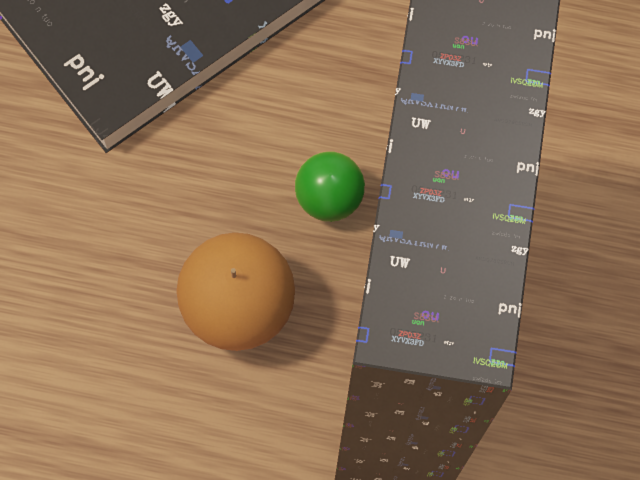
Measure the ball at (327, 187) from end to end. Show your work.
Real span ≈ 3.9 cm
Edge pixels: (305, 211), (353, 162)
Apparent span = √((353 − 305)² + (211 − 162)²) = 69 px
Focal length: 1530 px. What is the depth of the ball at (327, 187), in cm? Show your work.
Depth = focal length × real span ÷ apparent span = 1530 × 3.9 ÷ 69 = 86.5 cm
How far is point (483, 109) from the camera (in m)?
0.562
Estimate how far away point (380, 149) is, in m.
0.899
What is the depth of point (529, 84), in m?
0.566
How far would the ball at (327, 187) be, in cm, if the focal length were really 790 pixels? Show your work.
Depth = focal length × real span ÷ apparent span = 790 × 3.9 ÷ 69 = 44.7 cm
